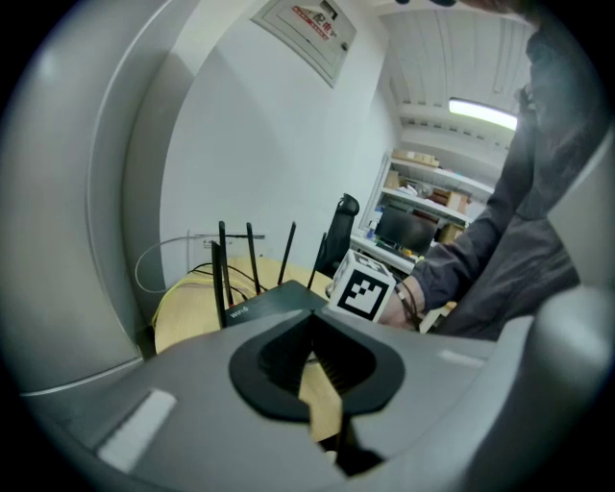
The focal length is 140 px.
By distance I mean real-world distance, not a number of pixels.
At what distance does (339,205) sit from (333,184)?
0.23 m

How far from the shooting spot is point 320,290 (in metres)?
0.51

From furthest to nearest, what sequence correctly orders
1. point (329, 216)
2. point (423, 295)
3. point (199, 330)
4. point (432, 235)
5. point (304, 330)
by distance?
point (432, 235) > point (329, 216) > point (199, 330) > point (423, 295) > point (304, 330)

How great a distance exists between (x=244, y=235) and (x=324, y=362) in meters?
0.56

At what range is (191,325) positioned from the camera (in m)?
0.23

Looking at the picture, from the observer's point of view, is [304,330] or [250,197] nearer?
[304,330]

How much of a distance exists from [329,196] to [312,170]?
0.677 feet

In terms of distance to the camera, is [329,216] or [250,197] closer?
[250,197]

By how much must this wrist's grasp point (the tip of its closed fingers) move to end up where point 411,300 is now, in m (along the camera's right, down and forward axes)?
(0.141, 0.027, 0.067)

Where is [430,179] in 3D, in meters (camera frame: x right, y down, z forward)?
(1.590, -0.863, 1.481)

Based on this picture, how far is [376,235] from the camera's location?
1483mm

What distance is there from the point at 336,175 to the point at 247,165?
1.719ft

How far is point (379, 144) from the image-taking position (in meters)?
1.36

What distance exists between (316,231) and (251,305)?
63.8 centimetres

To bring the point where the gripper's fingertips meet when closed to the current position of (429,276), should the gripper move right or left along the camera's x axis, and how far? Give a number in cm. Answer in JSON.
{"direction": "right", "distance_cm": 17.0}

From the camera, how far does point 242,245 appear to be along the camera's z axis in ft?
1.81

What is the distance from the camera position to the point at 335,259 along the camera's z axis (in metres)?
1.17

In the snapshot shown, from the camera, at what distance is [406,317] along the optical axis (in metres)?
0.18

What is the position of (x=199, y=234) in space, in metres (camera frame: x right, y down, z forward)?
(-0.378, -0.034, 0.432)

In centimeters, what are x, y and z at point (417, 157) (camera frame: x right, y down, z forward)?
(125.3, -101.3, 129.0)

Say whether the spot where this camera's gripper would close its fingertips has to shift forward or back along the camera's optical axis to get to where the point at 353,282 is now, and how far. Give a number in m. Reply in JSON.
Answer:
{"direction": "forward", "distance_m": 0.058}

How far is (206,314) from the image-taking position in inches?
10.71

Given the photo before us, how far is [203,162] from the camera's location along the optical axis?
351 millimetres

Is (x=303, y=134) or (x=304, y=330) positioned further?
(x=303, y=134)

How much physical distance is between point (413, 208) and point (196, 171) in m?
2.41

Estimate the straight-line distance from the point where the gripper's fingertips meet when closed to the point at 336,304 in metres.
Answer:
0.07

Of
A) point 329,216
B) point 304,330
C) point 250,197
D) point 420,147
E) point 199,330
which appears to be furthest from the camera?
point 420,147
